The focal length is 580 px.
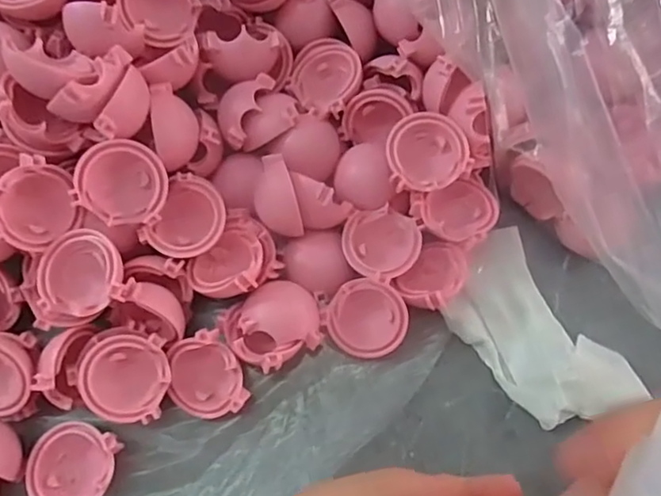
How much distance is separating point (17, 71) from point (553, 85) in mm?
174

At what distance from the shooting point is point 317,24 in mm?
240

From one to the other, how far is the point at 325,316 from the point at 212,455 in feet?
0.214

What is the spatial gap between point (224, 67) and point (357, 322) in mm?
113

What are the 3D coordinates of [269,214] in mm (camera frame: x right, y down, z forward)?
(-23, -13, 216)

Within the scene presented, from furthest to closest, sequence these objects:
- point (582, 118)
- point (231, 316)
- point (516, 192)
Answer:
point (516, 192) → point (231, 316) → point (582, 118)

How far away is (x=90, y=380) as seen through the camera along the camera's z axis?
19.7 centimetres

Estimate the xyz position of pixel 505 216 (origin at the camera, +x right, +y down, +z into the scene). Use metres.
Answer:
(0.071, -0.013, 0.233)

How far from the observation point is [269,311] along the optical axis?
0.208 metres

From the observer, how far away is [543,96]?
0.191m

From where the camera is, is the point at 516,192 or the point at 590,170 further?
the point at 516,192

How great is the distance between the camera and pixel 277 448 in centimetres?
21.2

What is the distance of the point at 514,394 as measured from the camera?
21.7 centimetres

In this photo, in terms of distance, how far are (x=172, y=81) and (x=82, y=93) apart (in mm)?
38

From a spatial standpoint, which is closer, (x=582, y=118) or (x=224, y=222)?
(x=582, y=118)

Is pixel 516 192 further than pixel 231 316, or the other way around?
pixel 516 192

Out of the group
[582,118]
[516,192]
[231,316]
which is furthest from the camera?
[516,192]

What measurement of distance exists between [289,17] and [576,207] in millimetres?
138

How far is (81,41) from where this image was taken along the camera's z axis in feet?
0.682

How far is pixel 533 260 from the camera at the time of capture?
0.233m

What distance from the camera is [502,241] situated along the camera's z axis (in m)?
0.231

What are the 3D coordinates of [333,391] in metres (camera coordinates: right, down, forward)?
(0.001, 0.055, 0.220)

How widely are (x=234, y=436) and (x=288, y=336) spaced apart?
0.044 metres
